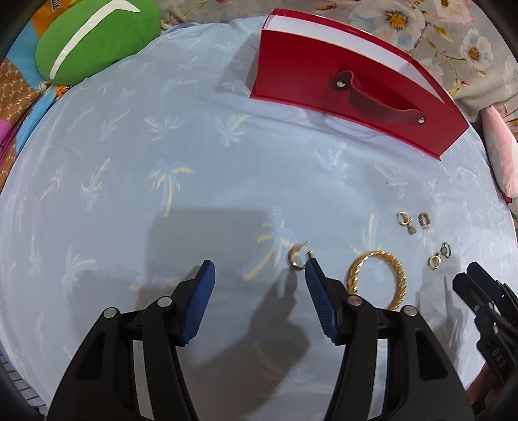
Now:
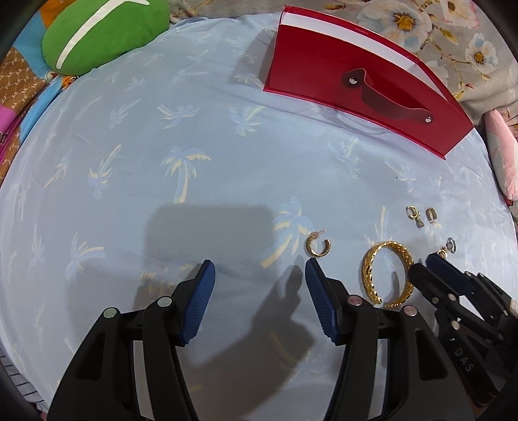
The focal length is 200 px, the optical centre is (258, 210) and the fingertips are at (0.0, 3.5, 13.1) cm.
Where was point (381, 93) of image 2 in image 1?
[369, 96]
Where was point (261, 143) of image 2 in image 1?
[246, 154]
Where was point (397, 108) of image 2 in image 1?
[387, 110]
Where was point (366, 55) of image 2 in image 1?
[354, 57]
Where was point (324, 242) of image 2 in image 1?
[307, 254]
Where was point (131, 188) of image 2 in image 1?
[120, 202]
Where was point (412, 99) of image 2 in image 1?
[404, 100]
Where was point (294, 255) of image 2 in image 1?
[277, 267]
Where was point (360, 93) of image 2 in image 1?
[348, 96]
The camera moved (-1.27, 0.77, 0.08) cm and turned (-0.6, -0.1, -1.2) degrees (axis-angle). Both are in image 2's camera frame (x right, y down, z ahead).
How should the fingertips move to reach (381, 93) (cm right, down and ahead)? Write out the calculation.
Same point in image 1: (369, 96)
Lens distortion: too large to triangulate
Depth ≈ 17.9 cm
Right of the camera ≈ 15.0 cm
Down from the camera ≈ -14.3 cm
From the fingertips = (right, down, depth) - fingertips = (15.0, -14.3, 17.9) - (0.0, 3.5, 13.1) = (15.0, -17.8, 4.8) cm
Would the fingertips close on that exact spot? no
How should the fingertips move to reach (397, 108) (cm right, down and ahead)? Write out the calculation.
Same point in image 1: (387, 110)
Lens distortion: too large to triangulate
Depth ≈ 15.9 cm
Right of the camera ≈ 15.2 cm
Down from the camera ≈ -11.2 cm
From the fingertips = (right, down, depth) - fingertips = (15.2, -11.2, 15.9) - (0.0, 3.5, 13.1) = (15.2, -14.7, 2.8) cm
Would the fingertips close on that exact spot? no
